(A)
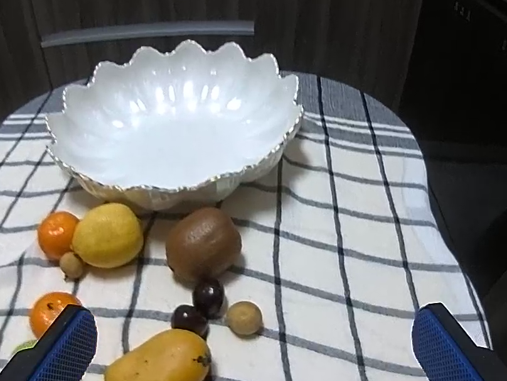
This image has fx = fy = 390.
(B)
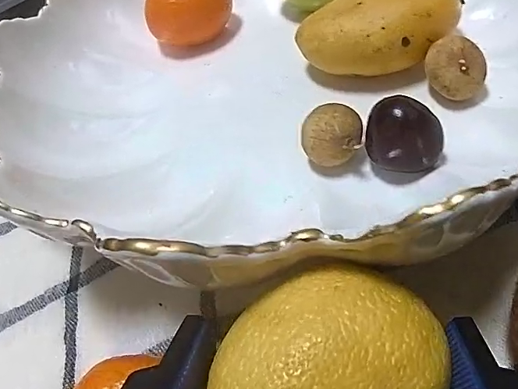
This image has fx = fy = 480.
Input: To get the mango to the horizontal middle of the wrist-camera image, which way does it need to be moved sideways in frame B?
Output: left
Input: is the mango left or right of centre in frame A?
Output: left
